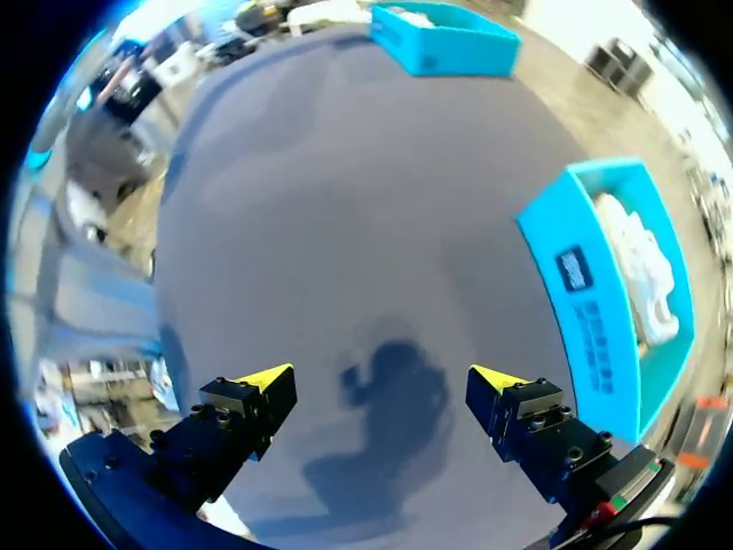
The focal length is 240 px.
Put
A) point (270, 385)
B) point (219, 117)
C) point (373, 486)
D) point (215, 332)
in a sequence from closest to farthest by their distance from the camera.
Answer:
point (270, 385) < point (373, 486) < point (215, 332) < point (219, 117)

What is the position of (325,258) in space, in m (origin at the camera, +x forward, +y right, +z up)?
(0.314, -0.075, 0.031)

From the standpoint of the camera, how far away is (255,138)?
0.371 metres

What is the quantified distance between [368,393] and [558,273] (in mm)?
295

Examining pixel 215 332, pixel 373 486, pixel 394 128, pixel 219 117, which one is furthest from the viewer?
pixel 219 117

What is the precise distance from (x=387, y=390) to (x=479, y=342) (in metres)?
0.132

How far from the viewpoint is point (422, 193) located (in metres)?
0.331

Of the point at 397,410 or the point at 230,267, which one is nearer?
the point at 397,410

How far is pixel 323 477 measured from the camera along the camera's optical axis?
0.827 feet

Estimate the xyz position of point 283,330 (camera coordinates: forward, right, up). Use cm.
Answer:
(29.6, -13.1, -6.5)

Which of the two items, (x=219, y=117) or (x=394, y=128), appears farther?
(x=219, y=117)

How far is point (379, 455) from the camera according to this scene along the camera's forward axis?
0.260 metres

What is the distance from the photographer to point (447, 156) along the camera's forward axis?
345 mm

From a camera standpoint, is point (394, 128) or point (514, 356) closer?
point (514, 356)

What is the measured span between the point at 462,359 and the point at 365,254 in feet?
0.602

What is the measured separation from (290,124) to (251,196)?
174 mm

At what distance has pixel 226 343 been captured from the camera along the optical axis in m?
0.294

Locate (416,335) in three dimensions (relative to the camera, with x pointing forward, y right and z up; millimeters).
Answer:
(291, 42, -66)

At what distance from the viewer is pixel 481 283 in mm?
301

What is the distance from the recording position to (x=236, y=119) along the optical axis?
0.392 meters

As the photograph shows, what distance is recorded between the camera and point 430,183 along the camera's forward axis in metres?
0.334

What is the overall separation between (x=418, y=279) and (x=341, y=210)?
0.473ft

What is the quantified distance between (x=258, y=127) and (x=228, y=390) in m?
0.516
